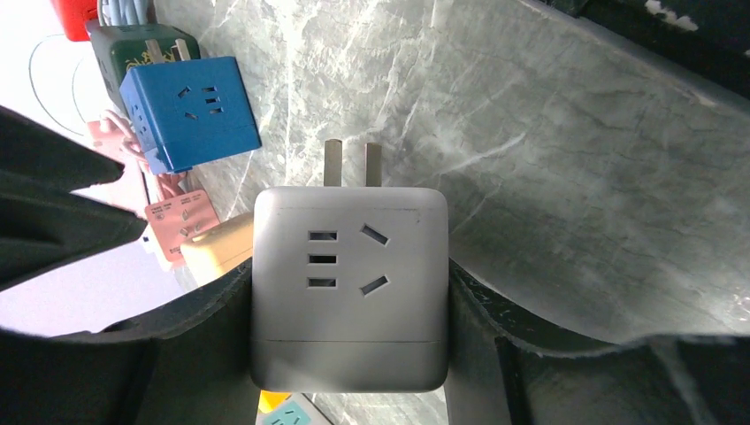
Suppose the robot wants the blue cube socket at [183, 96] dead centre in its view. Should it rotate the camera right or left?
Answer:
left
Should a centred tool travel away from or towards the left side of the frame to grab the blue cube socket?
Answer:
towards
